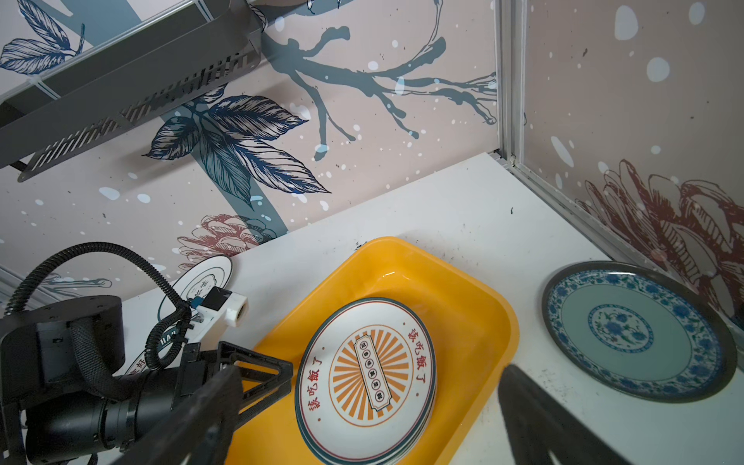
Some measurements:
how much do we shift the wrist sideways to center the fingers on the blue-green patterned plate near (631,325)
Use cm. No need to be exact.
Right: 29 centimetres

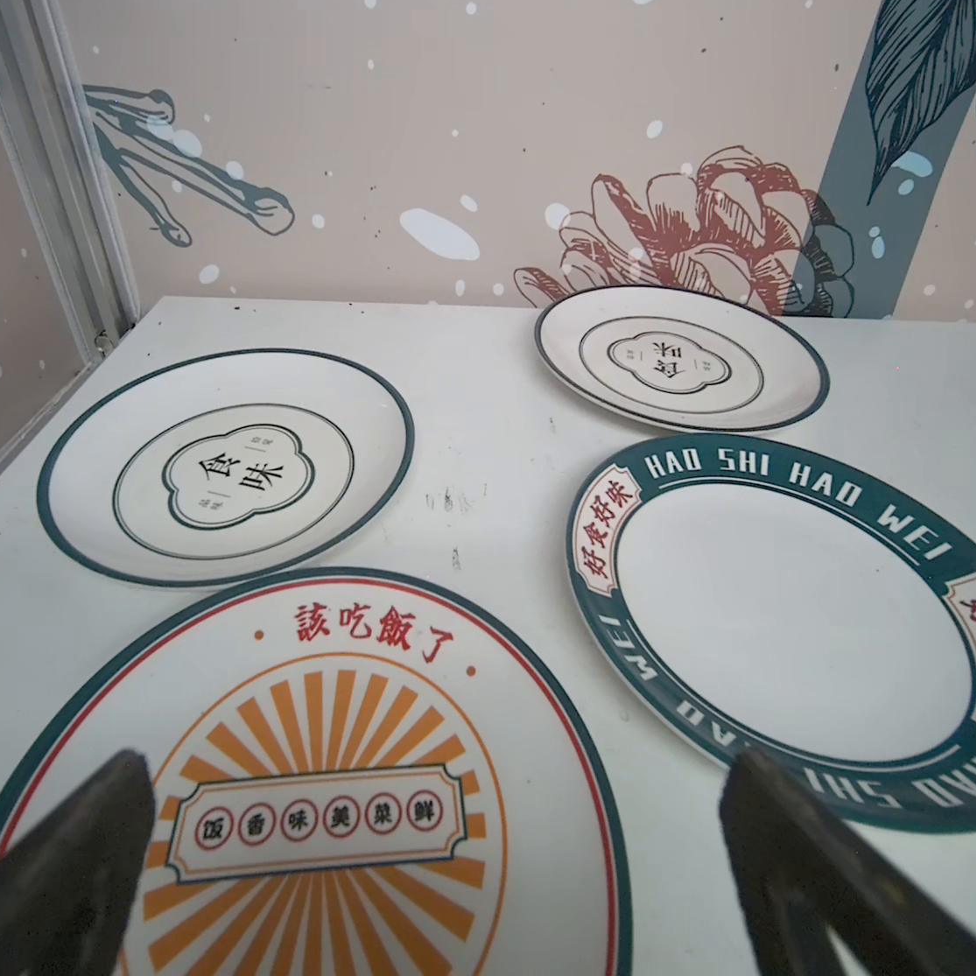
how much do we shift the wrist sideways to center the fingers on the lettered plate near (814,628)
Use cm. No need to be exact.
Right: 15 centimetres

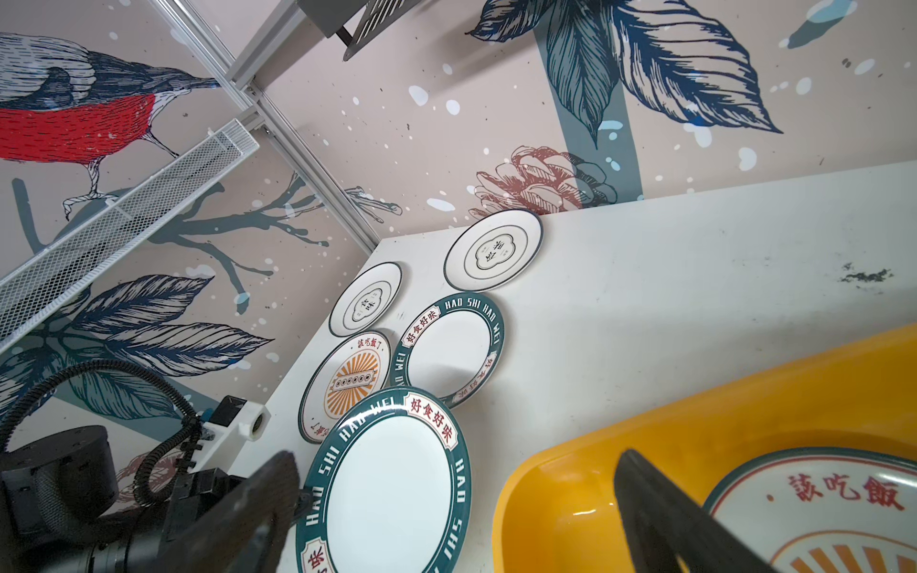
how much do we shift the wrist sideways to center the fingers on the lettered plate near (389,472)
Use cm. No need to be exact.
Left: 7 centimetres

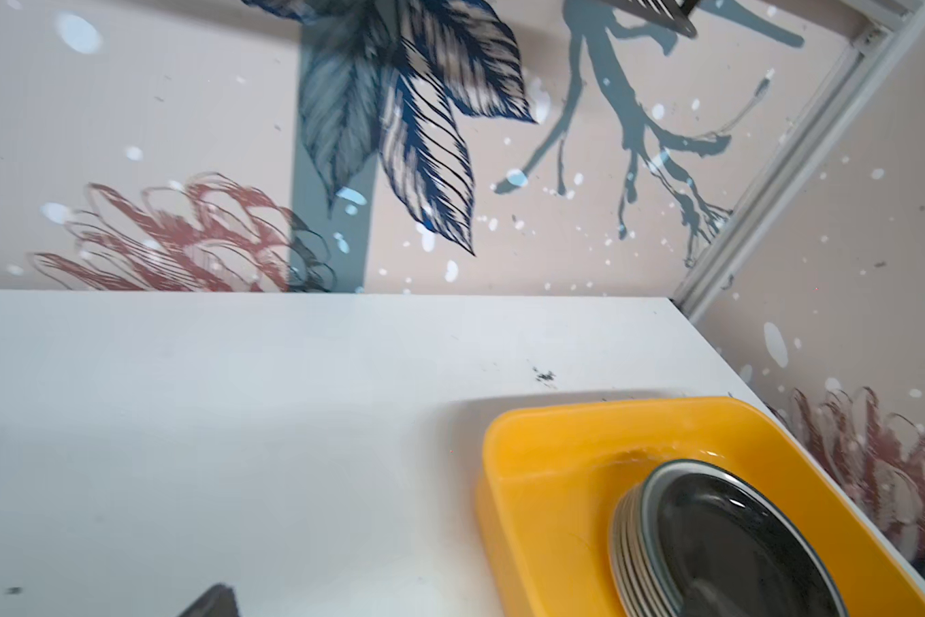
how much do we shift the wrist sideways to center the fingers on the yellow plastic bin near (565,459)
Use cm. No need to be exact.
Right: 10 centimetres

